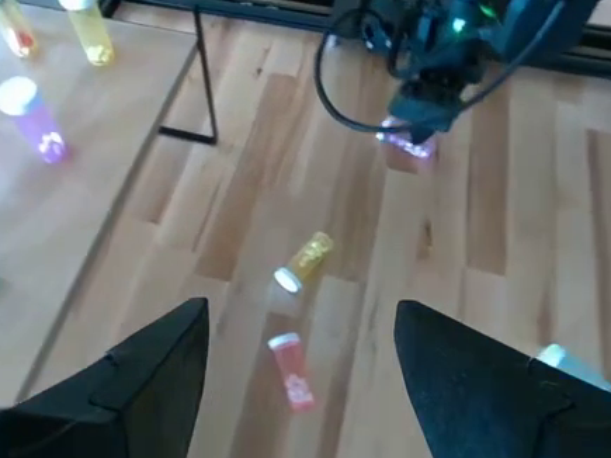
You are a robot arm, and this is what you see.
Tell me whether the salmon bottle at column 290, row 368 is closer to the camera than the spot at column 450, row 330.
No.
How far does the camera sit from the spot at column 472, row 399?
0.076 meters.
Taking depth into account, what's the distance between the salmon bottle at column 290, row 368 and the spot at column 330, row 69?
0.378 meters.
How far does the spot at column 391, row 252 lie from the point of view of this shot?
0.471 meters.
What depth does the camera see the spot at column 135, row 13 at?
0.624 meters.
the depth at the spot at column 298, row 156?
0.521 meters.
